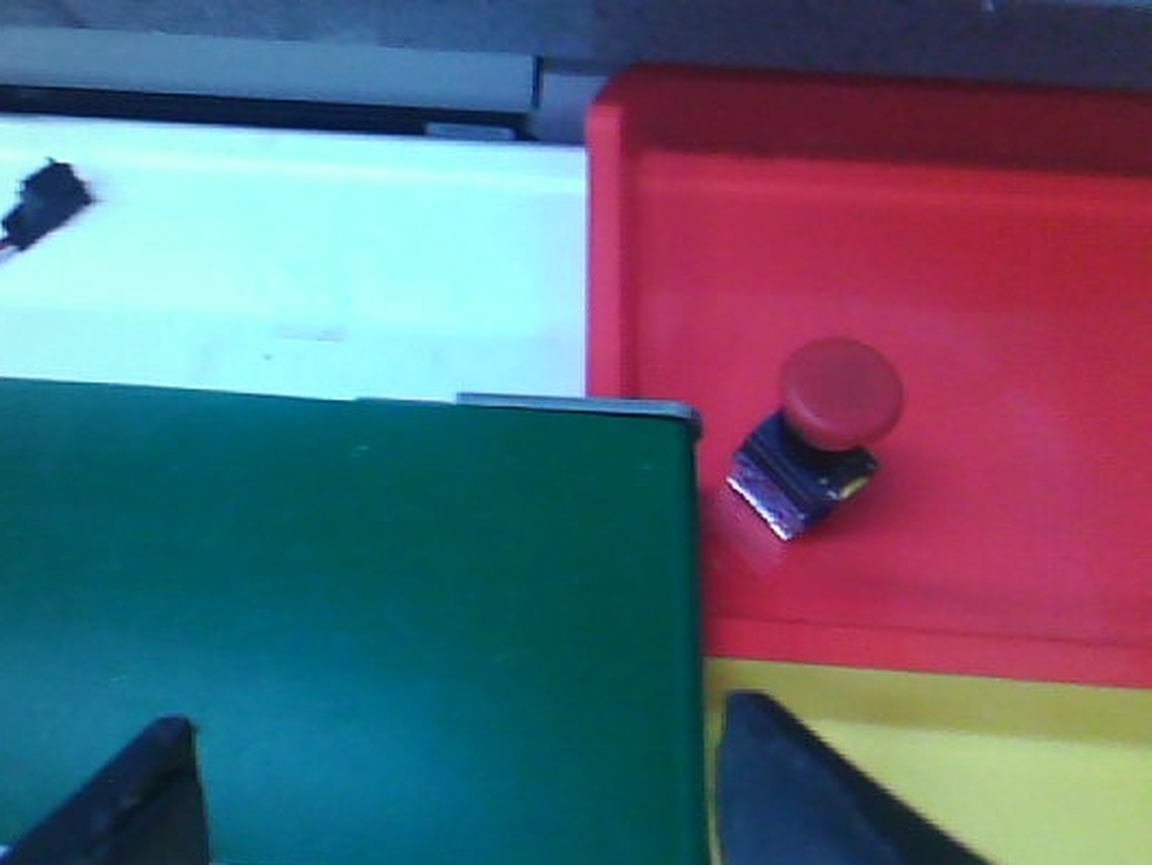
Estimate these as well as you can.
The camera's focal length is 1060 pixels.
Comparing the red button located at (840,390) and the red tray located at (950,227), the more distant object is the red tray.
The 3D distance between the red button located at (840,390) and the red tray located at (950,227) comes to 17 cm.
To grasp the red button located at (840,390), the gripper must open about 4 cm.
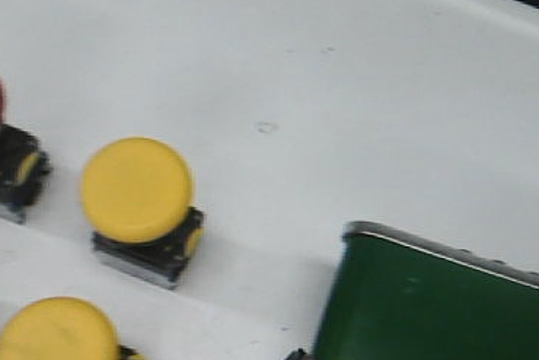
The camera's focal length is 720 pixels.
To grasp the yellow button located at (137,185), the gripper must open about 4 cm.
